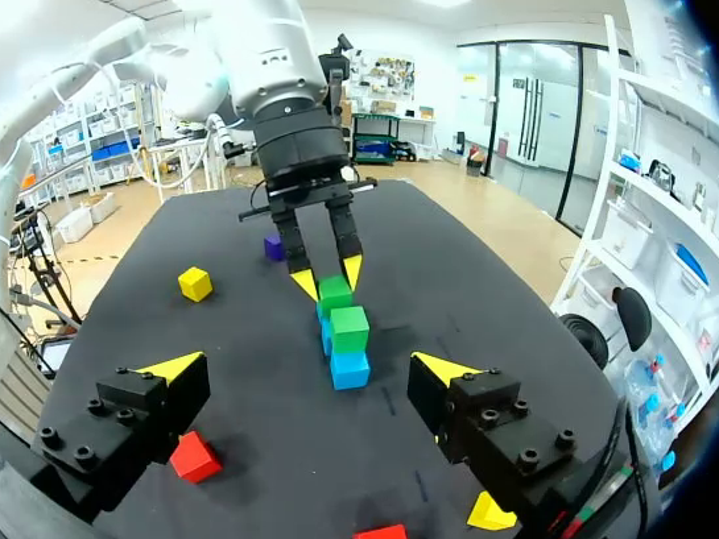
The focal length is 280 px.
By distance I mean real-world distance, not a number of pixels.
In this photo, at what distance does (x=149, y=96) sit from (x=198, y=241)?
442.1cm

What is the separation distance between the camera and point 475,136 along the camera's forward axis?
13.845 ft

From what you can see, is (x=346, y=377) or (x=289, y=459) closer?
(x=289, y=459)

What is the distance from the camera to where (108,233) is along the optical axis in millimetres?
1868

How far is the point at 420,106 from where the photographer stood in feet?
13.772

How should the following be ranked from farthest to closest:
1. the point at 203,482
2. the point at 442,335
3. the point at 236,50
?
the point at 442,335, the point at 236,50, the point at 203,482

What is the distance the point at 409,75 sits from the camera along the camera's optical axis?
3840 millimetres

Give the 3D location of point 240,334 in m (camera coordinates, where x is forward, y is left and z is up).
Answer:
(0.283, 0.129, -0.073)

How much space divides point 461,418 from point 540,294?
6.690 ft

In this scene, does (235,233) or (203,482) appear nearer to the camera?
(203,482)

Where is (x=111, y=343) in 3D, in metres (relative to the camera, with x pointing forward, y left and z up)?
(0.227, 0.292, -0.095)

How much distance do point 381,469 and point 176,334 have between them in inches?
10.23

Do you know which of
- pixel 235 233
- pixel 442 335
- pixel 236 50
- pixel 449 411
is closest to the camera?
pixel 449 411

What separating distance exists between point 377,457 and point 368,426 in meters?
0.032

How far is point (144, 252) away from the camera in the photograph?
1.273ft

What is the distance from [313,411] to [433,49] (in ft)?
17.734

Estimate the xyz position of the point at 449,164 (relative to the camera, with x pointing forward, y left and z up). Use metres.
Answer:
(4.543, -1.647, 1.839)

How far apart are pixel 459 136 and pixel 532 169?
1.697 meters

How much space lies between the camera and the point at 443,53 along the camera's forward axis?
3705 millimetres

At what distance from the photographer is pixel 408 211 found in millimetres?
602

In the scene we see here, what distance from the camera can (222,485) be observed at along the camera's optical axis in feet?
0.483

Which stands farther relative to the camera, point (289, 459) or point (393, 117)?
point (393, 117)

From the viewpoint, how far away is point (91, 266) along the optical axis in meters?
1.451
